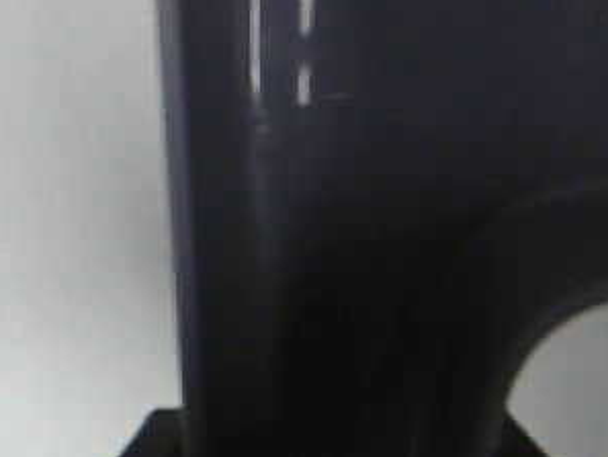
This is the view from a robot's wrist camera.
<question>Tell me the distance from the viewpoint to the point at 80,328.</question>
<answer>About 15.4 centimeters from the camera.</answer>
<question>Estimate the camera's range to the point at 68,13.</question>
<answer>Depth: 13.9 centimeters.</answer>
<question>What's the range from the camera to the point at 162,285?</question>
<answer>Approximately 15.0 centimeters.</answer>
